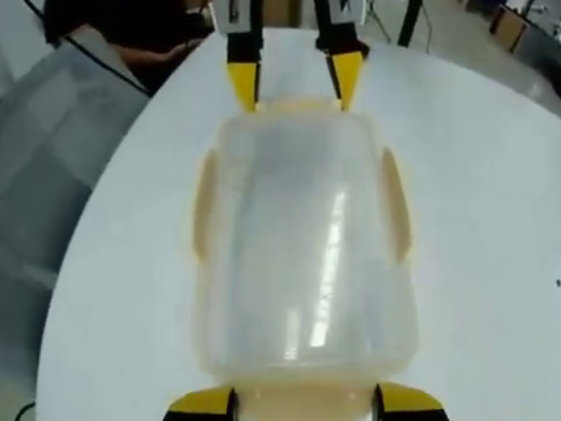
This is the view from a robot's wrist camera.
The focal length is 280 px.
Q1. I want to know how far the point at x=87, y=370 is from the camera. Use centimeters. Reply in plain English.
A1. Depth: 18.1 cm.

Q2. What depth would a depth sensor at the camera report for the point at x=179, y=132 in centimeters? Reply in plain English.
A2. 33.0 cm or so.

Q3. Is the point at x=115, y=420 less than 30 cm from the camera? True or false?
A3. true

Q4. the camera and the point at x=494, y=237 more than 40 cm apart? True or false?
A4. false

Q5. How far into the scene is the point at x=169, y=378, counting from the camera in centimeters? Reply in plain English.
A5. About 18.3 cm from the camera.

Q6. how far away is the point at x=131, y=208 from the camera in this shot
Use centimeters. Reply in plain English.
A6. Roughly 27.1 cm.

